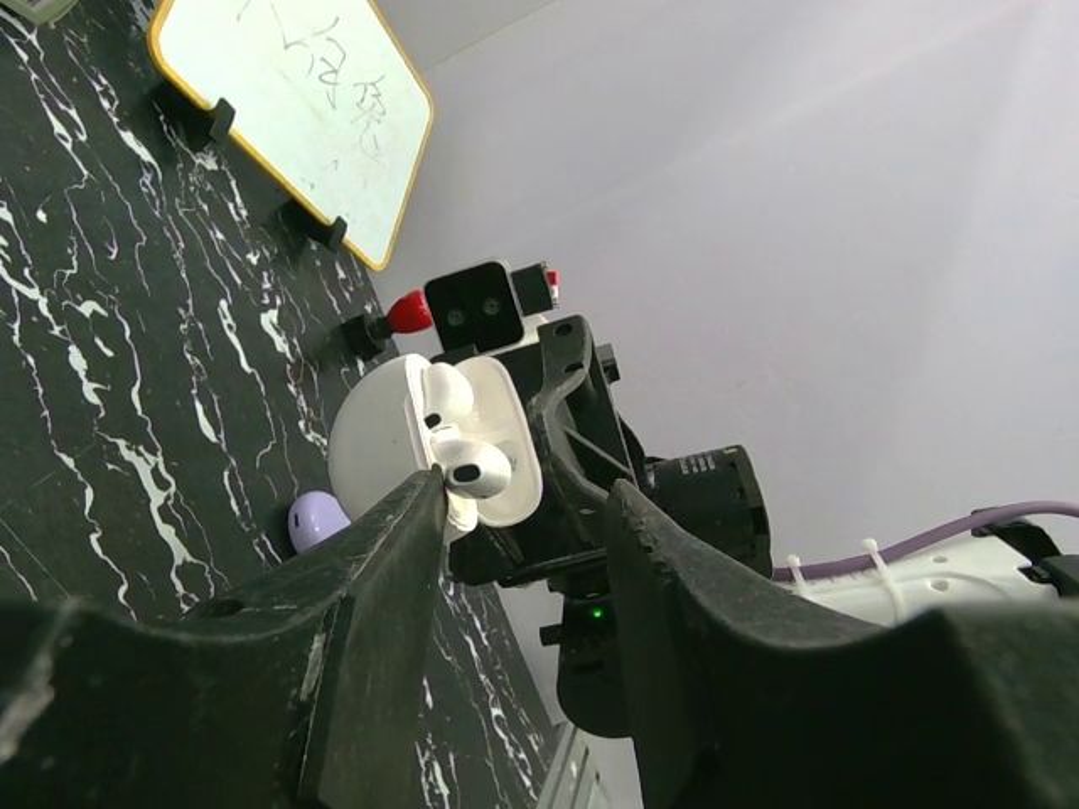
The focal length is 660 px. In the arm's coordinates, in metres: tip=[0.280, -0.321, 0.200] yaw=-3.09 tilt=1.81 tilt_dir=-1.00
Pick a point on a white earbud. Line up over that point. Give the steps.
White earbud: at (477, 467)
Going straight down, the gripper lands at: (457, 520)
Gap right in the picture ≈ -0.009 m, ignoring height (the point only appears right of the landing spot because of the viewpoint)
Gap up in the picture ≈ 0.004 m
Picture right, in the arm's axes = (cos(yaw), sin(yaw)) = (cos(-3.09), sin(-3.09)) = (-0.999, -0.052)
Picture up, in the arm's axes = (-sin(yaw), cos(yaw)) = (0.052, -0.999)
Move = gap right × picture right + gap up × picture up = -0.009 × (-0.999, -0.052) + 0.004 × (0.052, -0.999) = (0.009, -0.004) m
Target = tip + move = (0.280, -0.321) + (0.009, -0.004) = (0.289, -0.325) m
Length of the move = √(0.009² + (-0.004)²) = 0.010 m
Lined up before the move (within 0.02 m)? 0.010 < 0.02, so yes
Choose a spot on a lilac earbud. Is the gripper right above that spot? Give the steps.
Lilac earbud: at (316, 514)
Going straight down, the gripper lands at: (457, 520)
Gap right in the picture ≈ 0.045 m, ignoring height (the point only appears left of the landing spot because of the viewpoint)
Gap up in the picture ≈ 0.211 m
Picture right, in the arm's axes = (cos(yaw), sin(yaw)) = (cos(-3.09), sin(-3.09)) = (-0.999, -0.052)
Picture up, in the arm's axes = (-sin(yaw), cos(yaw)) = (0.052, -0.999)
Move = gap right × picture right + gap up × picture up = 0.045 × (-0.999, -0.052) + 0.211 × (0.052, -0.999) = (-0.034, -0.213) m
Target = tip + move = (0.280, -0.321) + (-0.034, -0.213) = (0.246, -0.534) m
Length of the move = √((-0.034)² + (-0.213)²) = 0.216 m
Lined up (within 0.02 m)? 0.216 ≥ 0.02, so no
